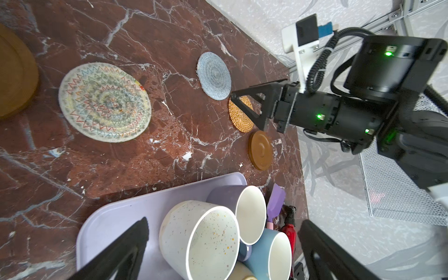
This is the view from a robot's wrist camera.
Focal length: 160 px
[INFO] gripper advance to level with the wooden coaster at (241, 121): 33.7 centimetres.
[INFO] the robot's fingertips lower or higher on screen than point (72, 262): Higher.
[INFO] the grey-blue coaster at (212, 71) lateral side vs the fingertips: Left.
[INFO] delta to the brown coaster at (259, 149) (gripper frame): Right 10.9 centimetres / down 14.2 centimetres / forward 33.6 centimetres.
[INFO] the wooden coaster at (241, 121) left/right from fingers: Right 5.5 centimetres.
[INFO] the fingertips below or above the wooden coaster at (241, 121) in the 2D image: Below.
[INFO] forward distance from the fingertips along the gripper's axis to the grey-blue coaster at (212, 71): 33.8 centimetres.
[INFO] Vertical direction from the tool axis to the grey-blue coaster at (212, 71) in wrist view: Up.
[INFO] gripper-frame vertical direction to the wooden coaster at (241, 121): Down.
